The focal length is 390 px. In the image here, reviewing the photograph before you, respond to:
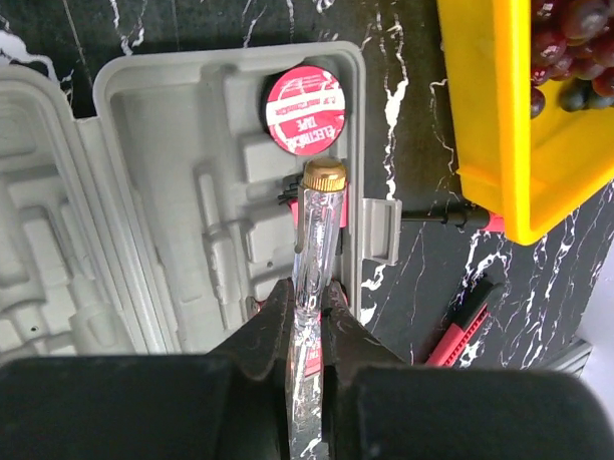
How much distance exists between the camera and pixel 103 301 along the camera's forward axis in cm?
18.0

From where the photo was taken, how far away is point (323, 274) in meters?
0.135

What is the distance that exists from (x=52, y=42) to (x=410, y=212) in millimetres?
227

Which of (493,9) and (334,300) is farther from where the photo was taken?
(493,9)

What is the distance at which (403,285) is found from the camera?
31.3 cm

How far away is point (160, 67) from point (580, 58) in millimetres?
257

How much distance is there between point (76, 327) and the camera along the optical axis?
0.594 feet

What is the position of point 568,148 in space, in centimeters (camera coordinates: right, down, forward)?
(20.7, -6.4, 30.5)

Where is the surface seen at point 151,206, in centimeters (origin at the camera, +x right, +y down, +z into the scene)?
(-7.3, -1.1, 18.4)

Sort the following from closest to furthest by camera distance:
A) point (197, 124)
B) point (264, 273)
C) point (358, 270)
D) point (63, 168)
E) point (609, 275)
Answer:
point (63, 168)
point (197, 124)
point (264, 273)
point (358, 270)
point (609, 275)

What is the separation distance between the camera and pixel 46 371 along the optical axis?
3.3 cm

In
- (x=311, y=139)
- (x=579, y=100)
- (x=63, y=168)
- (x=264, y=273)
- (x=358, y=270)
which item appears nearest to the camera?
(x=63, y=168)

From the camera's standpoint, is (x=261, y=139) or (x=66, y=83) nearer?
(x=66, y=83)

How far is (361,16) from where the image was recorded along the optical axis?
0.208m

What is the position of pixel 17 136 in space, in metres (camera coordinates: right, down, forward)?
(-0.107, -0.034, 0.144)

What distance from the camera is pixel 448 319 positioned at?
36.7 cm

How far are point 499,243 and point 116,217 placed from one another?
325mm

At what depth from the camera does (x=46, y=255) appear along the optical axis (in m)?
0.158

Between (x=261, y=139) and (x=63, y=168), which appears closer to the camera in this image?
(x=63, y=168)

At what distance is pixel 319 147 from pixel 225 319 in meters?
0.111

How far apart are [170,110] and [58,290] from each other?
93 mm

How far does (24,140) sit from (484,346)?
1.454ft

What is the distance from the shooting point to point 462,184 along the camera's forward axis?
29.4 cm
